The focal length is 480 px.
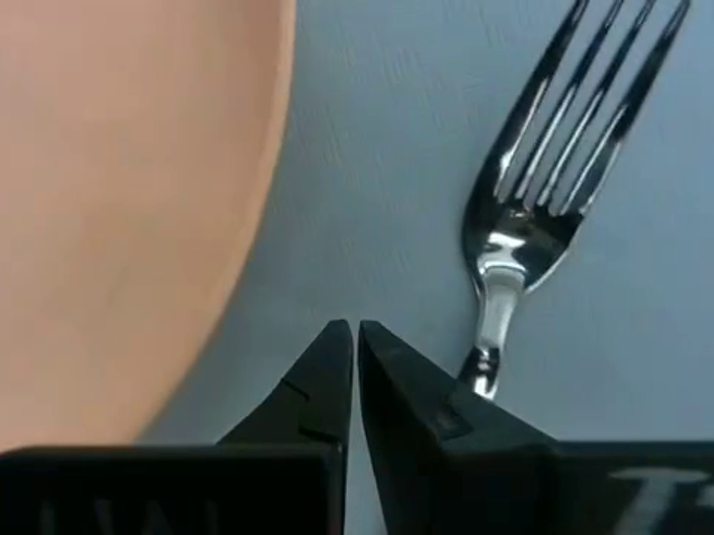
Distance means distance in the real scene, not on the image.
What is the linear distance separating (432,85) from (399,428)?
96mm

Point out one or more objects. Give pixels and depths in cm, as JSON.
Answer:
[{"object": "fork", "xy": [521, 238], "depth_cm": 13.1}]

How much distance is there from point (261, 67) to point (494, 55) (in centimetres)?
6.2

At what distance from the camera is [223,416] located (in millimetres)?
137

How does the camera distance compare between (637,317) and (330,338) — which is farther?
(637,317)

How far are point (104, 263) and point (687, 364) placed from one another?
16.4 centimetres

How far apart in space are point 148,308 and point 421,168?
8.4cm

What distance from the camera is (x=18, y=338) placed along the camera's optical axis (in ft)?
0.434

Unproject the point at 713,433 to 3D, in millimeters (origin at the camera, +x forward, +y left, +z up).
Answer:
(140, -98, -46)

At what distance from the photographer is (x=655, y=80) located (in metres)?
0.132

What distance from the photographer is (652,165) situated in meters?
0.135

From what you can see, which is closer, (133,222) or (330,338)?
(330,338)

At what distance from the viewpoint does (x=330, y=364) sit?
80 mm

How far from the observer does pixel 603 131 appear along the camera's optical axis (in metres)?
0.130

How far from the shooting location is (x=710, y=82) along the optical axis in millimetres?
134

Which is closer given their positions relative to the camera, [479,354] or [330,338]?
[330,338]

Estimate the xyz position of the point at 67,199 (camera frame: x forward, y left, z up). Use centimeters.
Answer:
(12.9, 8.2, 1.9)

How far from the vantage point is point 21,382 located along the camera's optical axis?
0.132m
